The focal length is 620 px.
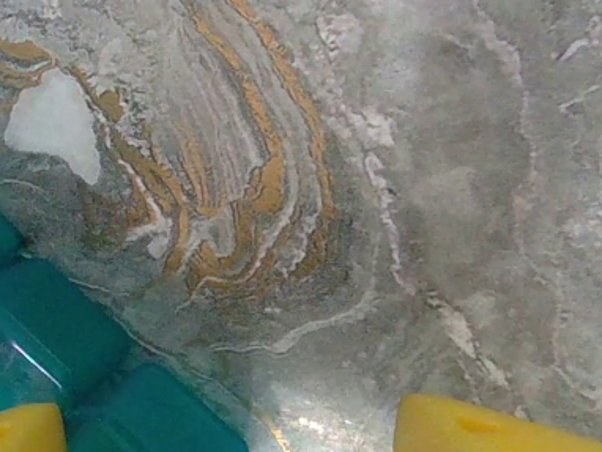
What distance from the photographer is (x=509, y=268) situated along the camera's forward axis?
0.10 m

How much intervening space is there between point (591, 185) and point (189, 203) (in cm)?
6.1

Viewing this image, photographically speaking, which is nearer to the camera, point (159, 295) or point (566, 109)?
point (566, 109)

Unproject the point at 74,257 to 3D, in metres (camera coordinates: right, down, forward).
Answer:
(-0.043, 0.006, 0.112)

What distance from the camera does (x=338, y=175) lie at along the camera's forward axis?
98mm

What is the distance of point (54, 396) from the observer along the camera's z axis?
92 mm

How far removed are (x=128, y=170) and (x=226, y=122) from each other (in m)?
0.02

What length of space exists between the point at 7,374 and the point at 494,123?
0.08 meters

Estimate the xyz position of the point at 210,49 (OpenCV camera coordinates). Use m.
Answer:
(-0.015, -0.029, 0.098)

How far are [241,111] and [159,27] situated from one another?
0.02m

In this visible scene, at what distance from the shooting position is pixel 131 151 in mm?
105

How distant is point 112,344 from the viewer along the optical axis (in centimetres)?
10.6

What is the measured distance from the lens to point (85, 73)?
0.10m

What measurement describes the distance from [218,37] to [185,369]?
0.194ft

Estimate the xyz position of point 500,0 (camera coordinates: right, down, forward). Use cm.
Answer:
(2.8, -3.1, 8.8)

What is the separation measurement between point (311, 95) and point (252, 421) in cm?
5.8

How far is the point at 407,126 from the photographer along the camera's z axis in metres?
0.09

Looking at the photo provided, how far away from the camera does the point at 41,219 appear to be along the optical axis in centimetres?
11.2

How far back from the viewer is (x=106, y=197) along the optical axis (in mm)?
108
